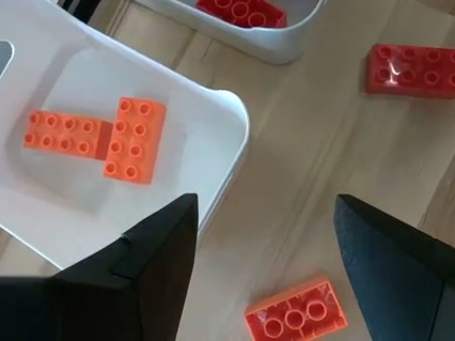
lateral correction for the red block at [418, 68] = right
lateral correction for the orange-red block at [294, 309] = right
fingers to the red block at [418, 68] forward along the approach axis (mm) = 150
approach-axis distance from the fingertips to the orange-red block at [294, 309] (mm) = 87
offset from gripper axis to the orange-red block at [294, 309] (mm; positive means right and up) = [26, -125]
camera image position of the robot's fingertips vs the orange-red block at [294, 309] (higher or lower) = higher
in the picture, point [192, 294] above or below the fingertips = below
